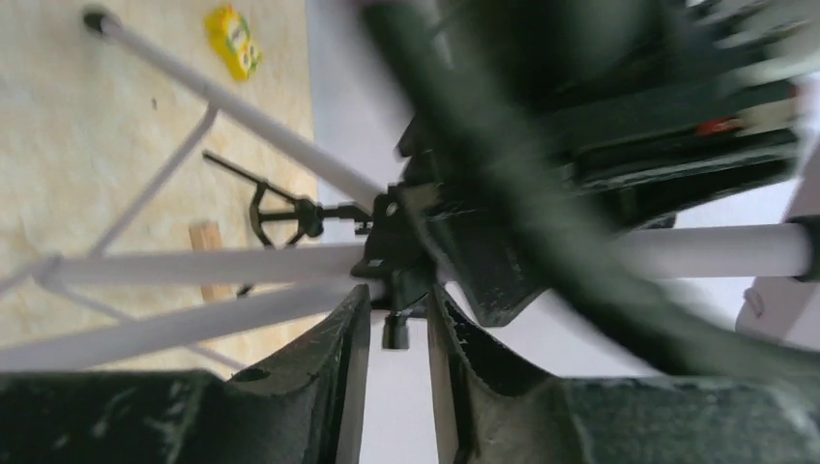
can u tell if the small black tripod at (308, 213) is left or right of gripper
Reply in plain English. In the photo, the small black tripod at (308, 213) is found to the left of the gripper.
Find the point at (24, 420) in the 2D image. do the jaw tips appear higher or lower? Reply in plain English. The jaw tips are higher in the 2D image.
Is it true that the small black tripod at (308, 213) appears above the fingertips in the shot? Yes.
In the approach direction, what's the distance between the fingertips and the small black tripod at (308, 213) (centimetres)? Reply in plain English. The fingertips would come level with the small black tripod at (308, 213) after a forward move of 22.5 centimeters.
